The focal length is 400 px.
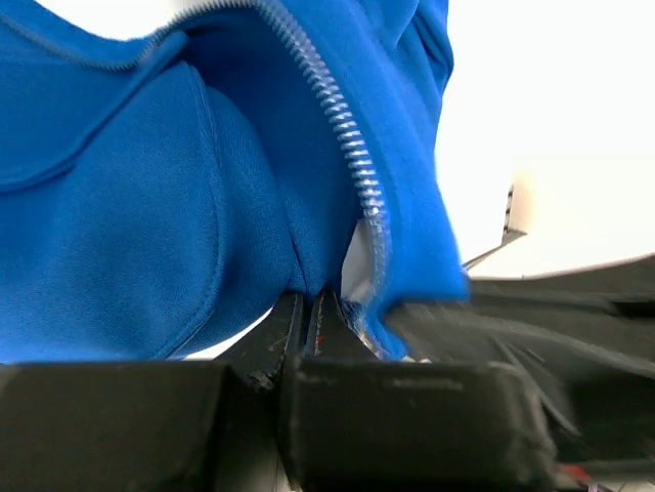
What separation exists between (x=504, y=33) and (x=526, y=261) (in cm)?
38.4

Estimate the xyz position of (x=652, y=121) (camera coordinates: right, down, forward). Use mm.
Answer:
(433, -171, 530)

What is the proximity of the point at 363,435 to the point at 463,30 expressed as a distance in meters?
0.513

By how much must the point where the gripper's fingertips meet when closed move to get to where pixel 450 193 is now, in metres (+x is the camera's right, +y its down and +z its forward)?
(0.165, -0.089, 0.367)

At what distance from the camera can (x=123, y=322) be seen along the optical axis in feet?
0.467

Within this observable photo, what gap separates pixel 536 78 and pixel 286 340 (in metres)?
0.650

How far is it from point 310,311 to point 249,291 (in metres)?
0.031

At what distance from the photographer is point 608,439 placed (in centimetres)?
13.2

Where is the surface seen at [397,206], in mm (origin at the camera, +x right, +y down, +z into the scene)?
(20, -12, 114)

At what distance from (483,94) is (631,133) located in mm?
230

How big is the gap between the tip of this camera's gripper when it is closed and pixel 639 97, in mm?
616

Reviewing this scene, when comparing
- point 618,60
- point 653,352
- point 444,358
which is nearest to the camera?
point 653,352

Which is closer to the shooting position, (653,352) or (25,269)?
(653,352)

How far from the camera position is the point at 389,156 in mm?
108

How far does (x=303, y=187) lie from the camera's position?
0.146 m

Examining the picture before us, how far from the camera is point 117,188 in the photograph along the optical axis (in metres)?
0.142

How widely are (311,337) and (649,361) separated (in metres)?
0.094

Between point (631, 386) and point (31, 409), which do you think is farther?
point (631, 386)

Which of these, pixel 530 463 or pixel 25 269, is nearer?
pixel 530 463

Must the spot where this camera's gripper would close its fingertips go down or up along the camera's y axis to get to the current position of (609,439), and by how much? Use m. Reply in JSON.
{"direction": "down", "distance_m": 0.046}

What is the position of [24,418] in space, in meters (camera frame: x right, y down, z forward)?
(-0.024, 0.013, 0.031)

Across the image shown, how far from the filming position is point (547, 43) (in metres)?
0.580

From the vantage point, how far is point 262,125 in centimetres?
15.1

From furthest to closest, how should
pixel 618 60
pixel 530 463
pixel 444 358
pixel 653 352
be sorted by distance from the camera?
pixel 618 60 > pixel 444 358 > pixel 653 352 > pixel 530 463

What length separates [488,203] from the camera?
0.588m

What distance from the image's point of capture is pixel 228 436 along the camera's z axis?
4.3 cm

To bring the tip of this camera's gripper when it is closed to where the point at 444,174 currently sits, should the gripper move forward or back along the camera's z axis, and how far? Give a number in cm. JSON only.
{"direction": "forward", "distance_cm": 34.8}
